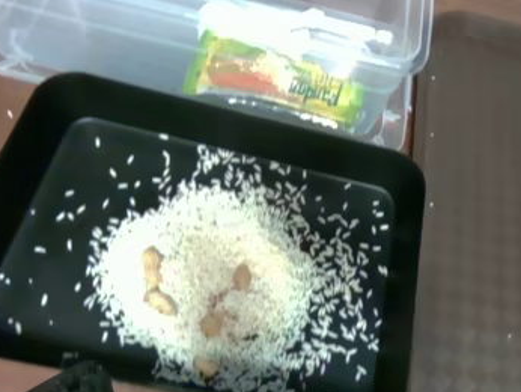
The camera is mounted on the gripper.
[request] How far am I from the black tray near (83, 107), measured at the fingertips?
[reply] Approx. 33.2 centimetres.
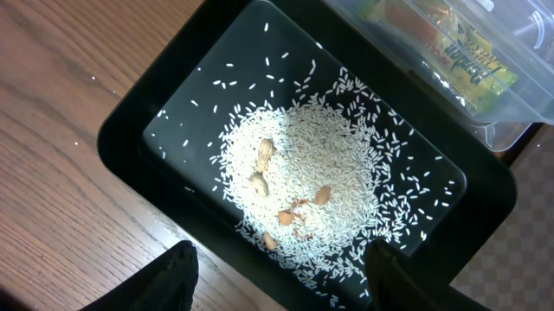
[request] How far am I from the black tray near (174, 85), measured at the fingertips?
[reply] Approx. 18.1 centimetres.
